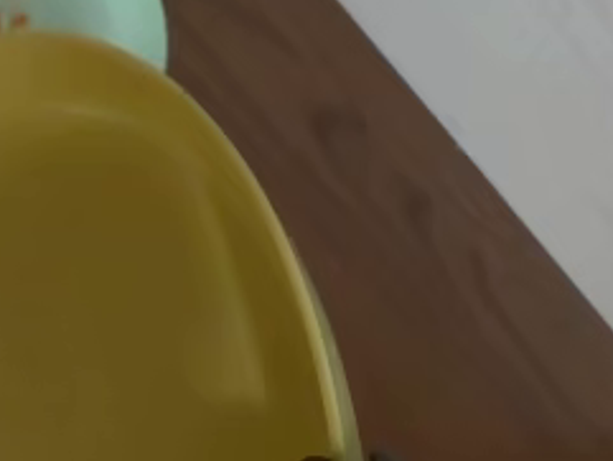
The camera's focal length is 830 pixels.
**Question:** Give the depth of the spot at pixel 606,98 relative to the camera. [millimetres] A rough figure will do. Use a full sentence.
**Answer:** The spot at pixel 606,98 appears at a camera distance of 546 millimeters.

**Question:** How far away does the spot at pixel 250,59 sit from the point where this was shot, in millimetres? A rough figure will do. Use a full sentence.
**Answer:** Relative to the camera, the spot at pixel 250,59 sits at a depth of 472 millimeters.

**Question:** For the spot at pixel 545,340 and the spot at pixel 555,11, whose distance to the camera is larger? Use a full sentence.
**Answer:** Of the spot at pixel 545,340 and the spot at pixel 555,11, the more distant from the viewpoint is the spot at pixel 545,340.

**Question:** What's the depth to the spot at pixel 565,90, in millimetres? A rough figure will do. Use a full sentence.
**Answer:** The estimated depth of the spot at pixel 565,90 from the camera is 550 millimeters.

